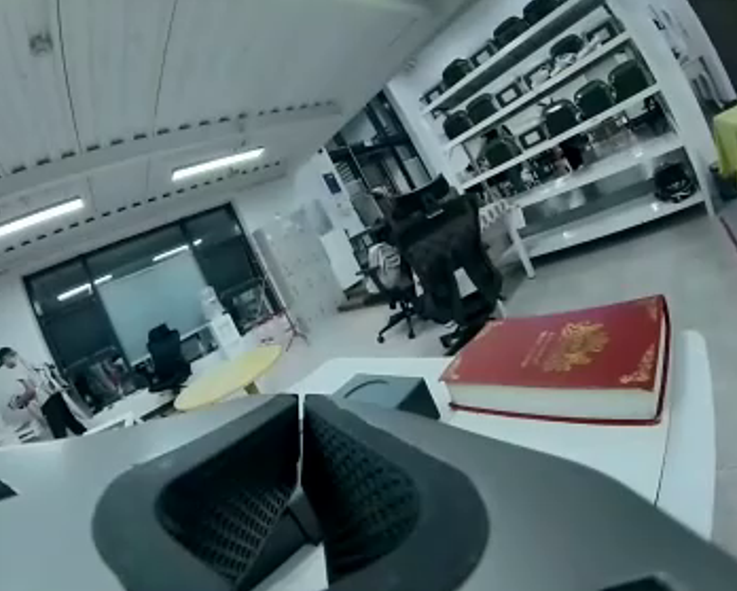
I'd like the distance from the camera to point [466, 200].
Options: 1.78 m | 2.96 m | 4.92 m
1.78 m
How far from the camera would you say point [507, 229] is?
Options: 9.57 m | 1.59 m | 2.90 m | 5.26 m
2.90 m
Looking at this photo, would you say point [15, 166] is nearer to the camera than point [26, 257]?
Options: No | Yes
Yes
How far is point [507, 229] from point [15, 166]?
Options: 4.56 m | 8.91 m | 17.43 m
4.56 m
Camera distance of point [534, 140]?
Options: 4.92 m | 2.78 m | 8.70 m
2.78 m
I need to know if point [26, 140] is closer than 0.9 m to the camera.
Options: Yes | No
No
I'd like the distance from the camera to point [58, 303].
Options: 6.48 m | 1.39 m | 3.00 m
3.00 m
